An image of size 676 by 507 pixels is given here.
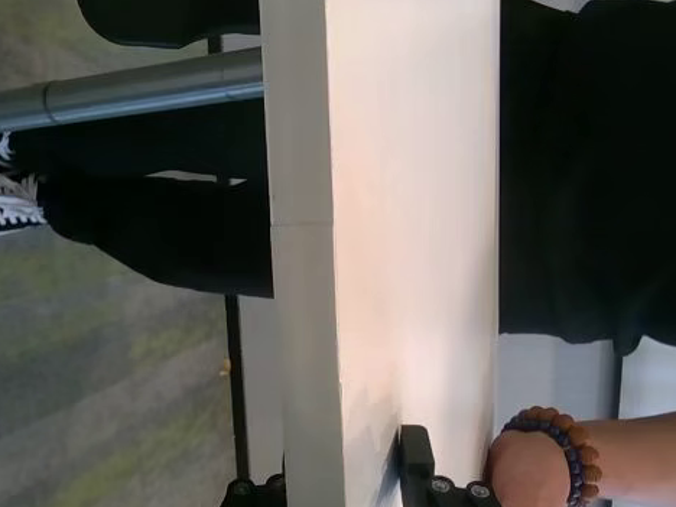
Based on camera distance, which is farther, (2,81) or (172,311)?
(172,311)

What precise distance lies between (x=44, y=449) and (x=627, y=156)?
103.7 cm

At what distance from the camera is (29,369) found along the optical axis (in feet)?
3.210

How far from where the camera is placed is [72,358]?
107.6 centimetres

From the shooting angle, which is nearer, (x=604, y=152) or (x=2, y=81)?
(x=604, y=152)

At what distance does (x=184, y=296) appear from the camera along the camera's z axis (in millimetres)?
1424

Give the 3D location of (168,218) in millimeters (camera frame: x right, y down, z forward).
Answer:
(-224, -45, 749)

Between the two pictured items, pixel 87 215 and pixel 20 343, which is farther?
pixel 20 343

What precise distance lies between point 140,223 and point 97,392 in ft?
1.796

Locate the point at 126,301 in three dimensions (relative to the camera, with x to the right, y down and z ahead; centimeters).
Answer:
(-46.2, 10.4, 122.2)

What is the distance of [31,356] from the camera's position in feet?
3.223

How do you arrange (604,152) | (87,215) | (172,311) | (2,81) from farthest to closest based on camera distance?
(172,311) → (2,81) → (87,215) → (604,152)

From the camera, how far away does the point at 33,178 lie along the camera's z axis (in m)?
0.871

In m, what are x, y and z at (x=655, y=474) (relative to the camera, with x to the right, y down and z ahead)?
(0.245, 0.171, 0.435)

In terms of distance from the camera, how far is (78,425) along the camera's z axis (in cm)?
108.5

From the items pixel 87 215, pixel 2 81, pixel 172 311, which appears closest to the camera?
pixel 87 215

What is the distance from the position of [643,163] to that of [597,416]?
0.959m

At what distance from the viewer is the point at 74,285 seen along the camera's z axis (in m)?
1.085

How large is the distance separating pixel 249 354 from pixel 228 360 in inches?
2.50

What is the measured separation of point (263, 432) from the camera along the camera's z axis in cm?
163.6

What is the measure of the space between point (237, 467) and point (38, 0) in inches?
51.18

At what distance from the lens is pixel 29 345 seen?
983mm
